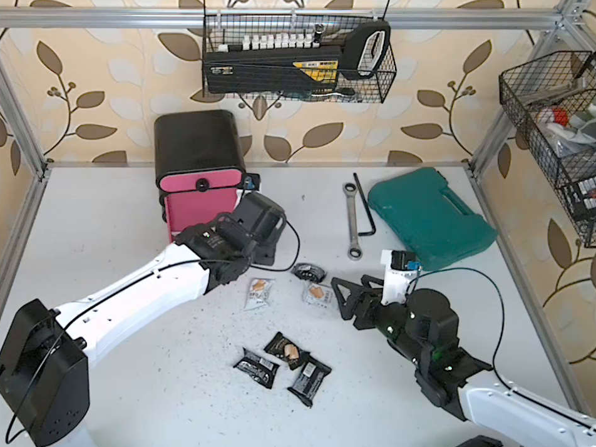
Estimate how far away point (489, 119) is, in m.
1.149
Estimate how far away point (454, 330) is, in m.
0.646
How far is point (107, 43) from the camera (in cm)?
99.5
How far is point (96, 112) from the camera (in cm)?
113.7
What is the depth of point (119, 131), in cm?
118.5
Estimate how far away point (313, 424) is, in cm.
83.2
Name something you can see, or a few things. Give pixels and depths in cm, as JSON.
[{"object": "black cookie packet", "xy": [306, 384], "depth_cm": 85.6}, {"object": "green plastic tool case", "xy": [420, 208], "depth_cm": 109.0}, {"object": "black hex key", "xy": [355, 175], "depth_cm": 120.3}, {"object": "black yellow tool box", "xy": [322, 59], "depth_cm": 81.8}]
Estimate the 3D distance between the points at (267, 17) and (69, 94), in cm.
50.3
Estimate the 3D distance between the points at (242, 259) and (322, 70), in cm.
41.9
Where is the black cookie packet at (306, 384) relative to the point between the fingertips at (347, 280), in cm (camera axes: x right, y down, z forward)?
-7.5, 19.2, 0.0
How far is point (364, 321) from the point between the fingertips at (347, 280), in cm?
11.0
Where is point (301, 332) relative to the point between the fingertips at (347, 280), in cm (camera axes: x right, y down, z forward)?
-7.2, 11.8, 8.2
